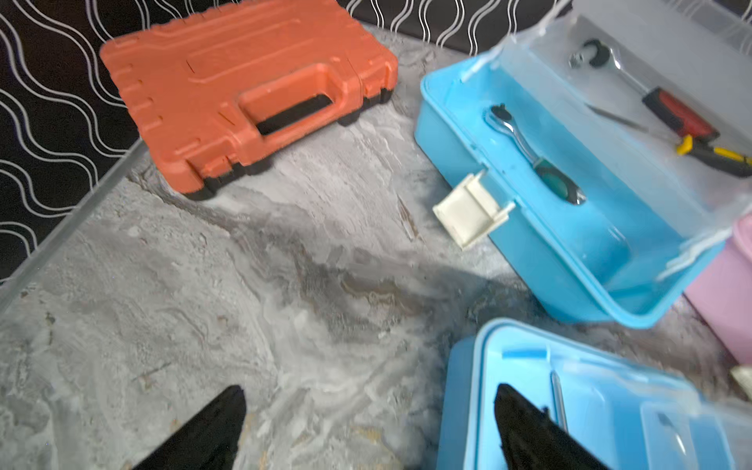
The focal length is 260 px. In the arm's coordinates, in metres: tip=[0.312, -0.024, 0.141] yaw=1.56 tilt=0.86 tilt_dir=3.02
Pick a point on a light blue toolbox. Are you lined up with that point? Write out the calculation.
Light blue toolbox: at (607, 257)
Spot straight below the gripper: (350, 352)
Error right in the picture ~ 0.273 m
Error up in the picture ~ 0.085 m
Picture right, in the arm's axes = (cos(yaw), sin(yaw)) = (cos(1.56), sin(1.56)) = (0.011, 1.000)
Picture up, in the arm's axes = (-sin(yaw), cos(yaw)) = (-1.000, 0.011)
Move = error right * picture right + error up * picture up = 0.273 * (0.011, 1.000) + 0.085 * (-1.000, 0.011) = (-0.082, 0.274) m
New position = tip + move = (0.312, -0.024) + (-0.082, 0.274) = (0.230, 0.250) m
Distance to move = sqrt((-0.082)**2 + 0.274**2) = 0.286 m
Lined up (within 0.02 m)? 0.286 >= 0.02, so no
